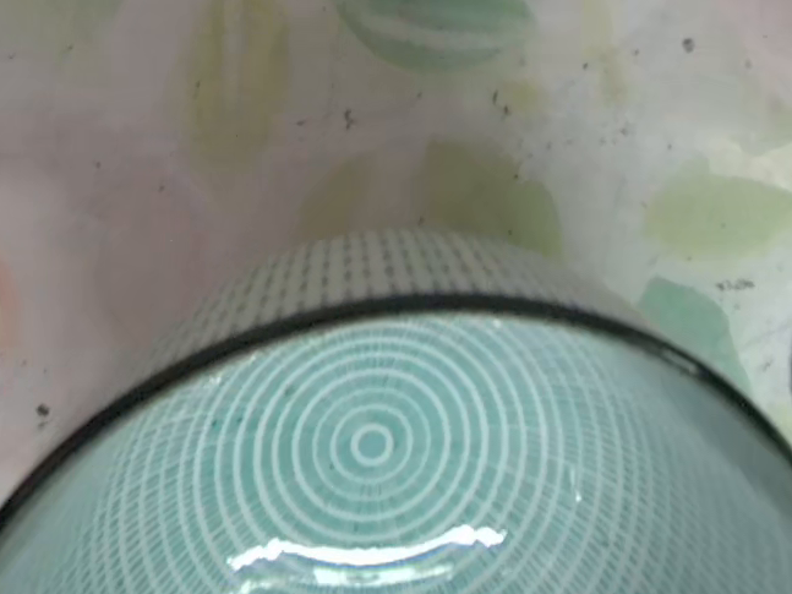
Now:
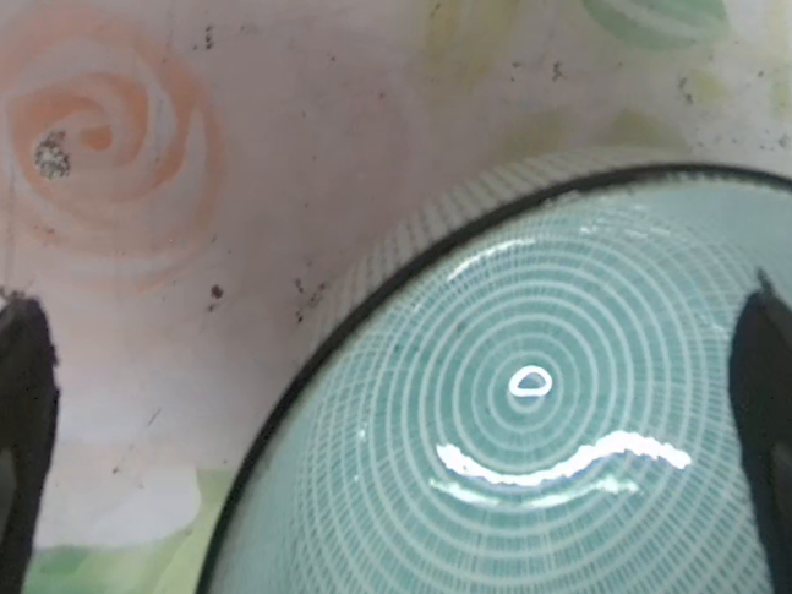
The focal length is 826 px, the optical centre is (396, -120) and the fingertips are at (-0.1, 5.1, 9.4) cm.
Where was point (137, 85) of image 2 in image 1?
out of view
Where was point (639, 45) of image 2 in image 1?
[435, 70]
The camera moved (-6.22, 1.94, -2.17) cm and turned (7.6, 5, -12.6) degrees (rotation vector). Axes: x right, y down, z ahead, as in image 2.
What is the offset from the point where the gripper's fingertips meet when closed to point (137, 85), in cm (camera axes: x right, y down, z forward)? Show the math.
Same point in image 1: out of view, so can't triangulate
Depth by eye ≈ 14.6 cm
Right of the camera ≈ -4.6 cm
Down from the camera ≈ 3.4 cm
Offset = (right, down, depth) - fingertips = (-4.6, 3.4, 14.6) - (-0.1, 5.1, 9.4) = (-4.5, -1.7, 5.2) cm
Between the fingers? no
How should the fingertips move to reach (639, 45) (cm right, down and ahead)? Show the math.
Same point in image 1: (435, 70)
Lens distortion: small
With the camera's turn undone = (435, 70) rotated by (-7.6, -5, 12.6) degrees = (307, 185)
Parallax in x = 307 - 639 = -332 px
Pixels from centre = 307 - 396 = -89 px
Depth = (focal length × move right - pixels from centre × move ahead) / parallax = (826 × (-6.22) - (-89) × (-2.17)) / (-332) = (-5137.72 - 193.13) / (-332) = -5330.85 / (-332) = 16.1 cm
Right of the camera ≈ 4.8 cm
Down from the camera ≈ 3.0 cm
Offset = (right, down, depth) - fingertips = (4.8, 3.0, 16.1) - (-0.1, 5.1, 9.4) = (4.9, -2.1, 6.7) cm
Between the fingers? no
